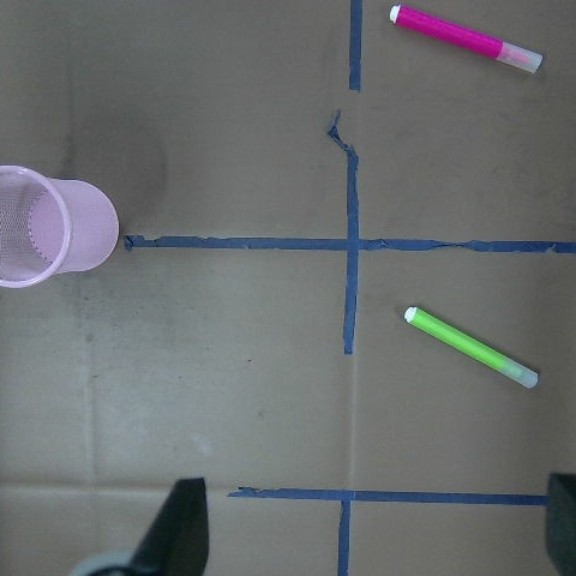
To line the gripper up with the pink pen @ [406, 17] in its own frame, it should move 49 mm right and 257 mm up.
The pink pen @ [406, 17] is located 421 mm from the end effector's fingertips.
